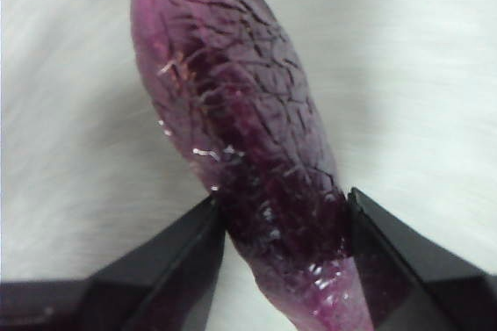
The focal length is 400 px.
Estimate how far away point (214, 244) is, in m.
0.11
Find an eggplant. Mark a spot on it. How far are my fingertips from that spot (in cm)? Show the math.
Where the fingertips would meet: pixel (287, 201), depth: about 13.3 cm
Eggplant: pixel (241, 130), depth: about 9.9 cm
Ahead = object depth - fingertip depth = 9.9 - 13.3 = -3.4 cm
Right of the fingertips: about -1.1 cm
Down from the fingertips: about -2.5 cm
Straight-line distance = sqrt(ahead^2 + right^2 + down^2) = sqrt((-3.4)^2 + (-1.1)^2 + (-2.5)^2) = 4.4 cm
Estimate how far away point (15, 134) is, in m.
0.14
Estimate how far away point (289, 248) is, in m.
0.11
